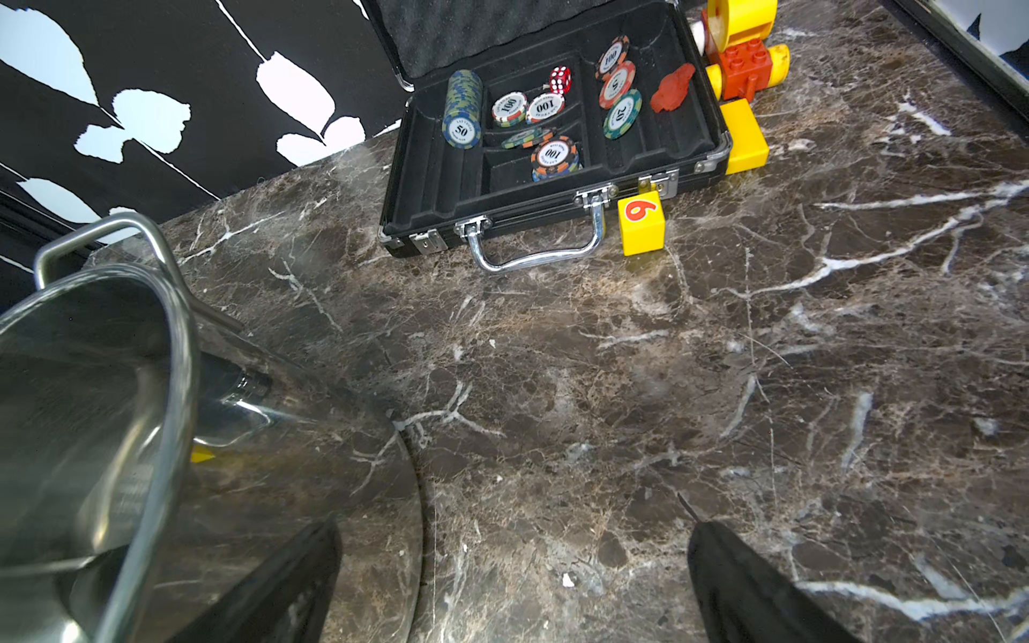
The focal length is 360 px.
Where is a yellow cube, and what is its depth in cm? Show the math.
Location: (641, 212)
Opposite edges: (620, 227), (664, 218)
Span in pixels = √((664 - 620)² + (227 - 218)²) = 45 px
True span ≈ 2.9 cm
Depth = focal length × true span / span in pixels = 360 × 2.9 / 45 = 23.2 cm
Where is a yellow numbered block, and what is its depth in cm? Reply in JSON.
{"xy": [748, 155], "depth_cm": 25.2}
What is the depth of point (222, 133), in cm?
49.1
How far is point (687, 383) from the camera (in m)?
0.225
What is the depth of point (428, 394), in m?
0.276
